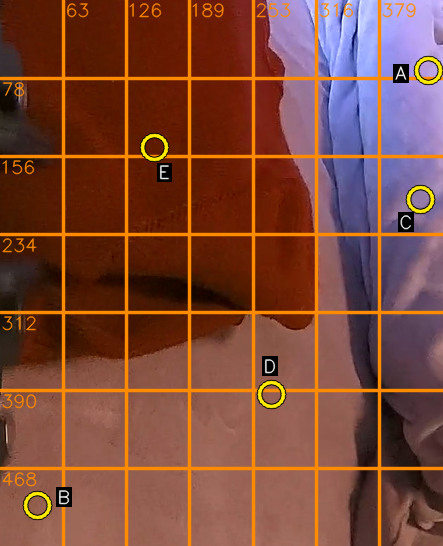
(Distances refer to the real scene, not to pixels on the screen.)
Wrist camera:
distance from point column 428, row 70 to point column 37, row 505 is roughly 19.9 inches
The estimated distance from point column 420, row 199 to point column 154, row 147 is 13.1 inches.
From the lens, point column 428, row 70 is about 18.8 inches away.
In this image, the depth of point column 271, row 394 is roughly 12.7 inches.
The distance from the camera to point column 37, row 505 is 7.1 inches.
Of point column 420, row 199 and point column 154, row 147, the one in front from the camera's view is point column 154, row 147.
